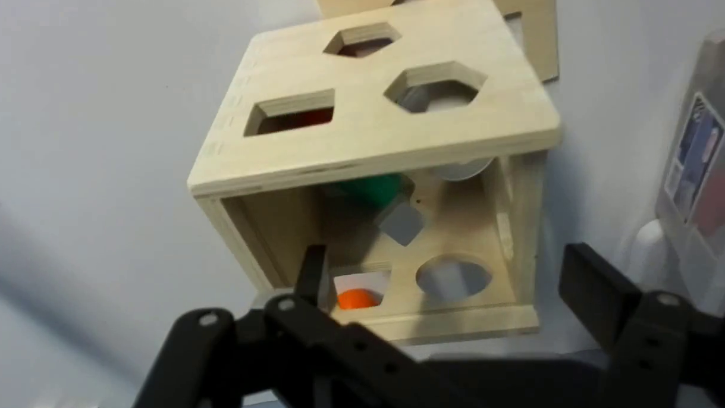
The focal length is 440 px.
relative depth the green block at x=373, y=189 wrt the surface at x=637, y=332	21.3 cm
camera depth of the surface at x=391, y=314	25.5 cm
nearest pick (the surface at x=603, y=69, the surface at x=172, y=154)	the surface at x=603, y=69
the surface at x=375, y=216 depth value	31.7 cm
